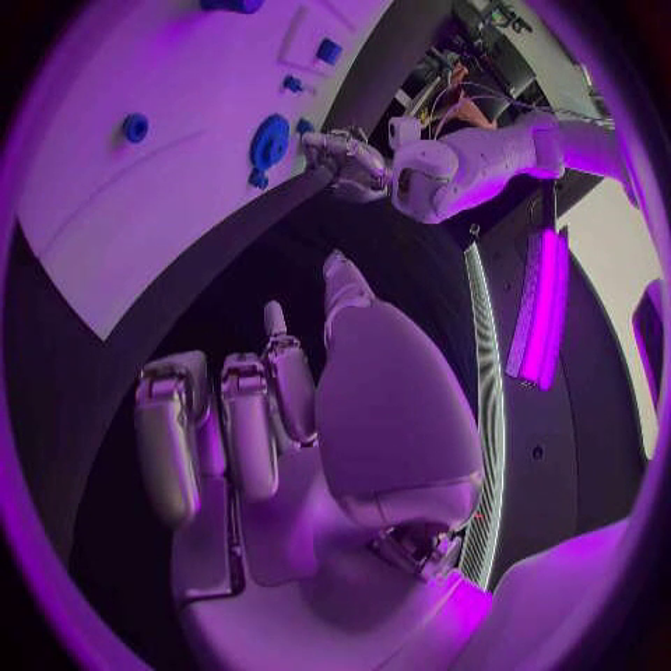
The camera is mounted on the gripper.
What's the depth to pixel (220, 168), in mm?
149 mm

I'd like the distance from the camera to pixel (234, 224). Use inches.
10.1 in

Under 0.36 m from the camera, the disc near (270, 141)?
yes

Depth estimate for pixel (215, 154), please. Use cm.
13.1 cm

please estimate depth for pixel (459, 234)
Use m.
2.021 m

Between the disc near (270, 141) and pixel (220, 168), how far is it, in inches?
2.6 in

